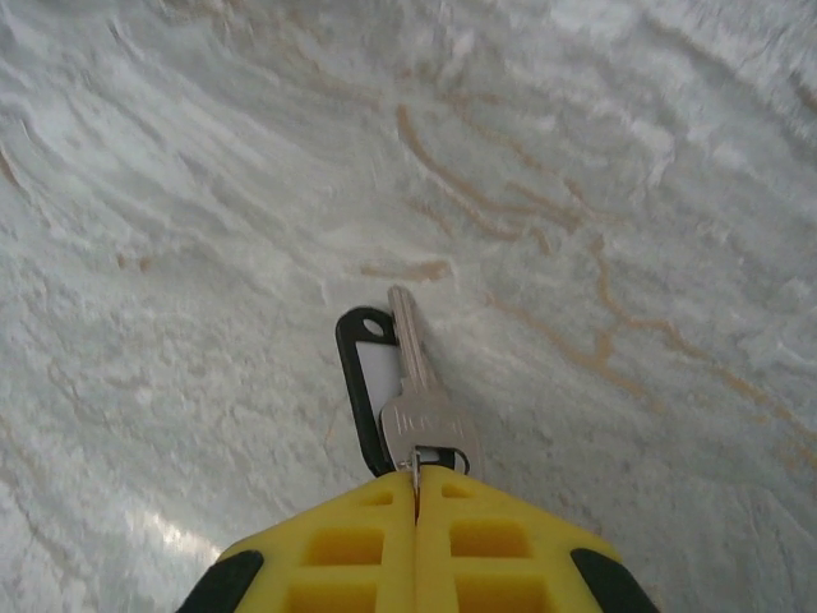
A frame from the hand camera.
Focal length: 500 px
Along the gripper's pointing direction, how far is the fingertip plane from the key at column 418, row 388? ~2.7 centimeters
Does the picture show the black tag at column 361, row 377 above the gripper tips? yes
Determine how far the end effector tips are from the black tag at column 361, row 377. ~3.2 centimeters
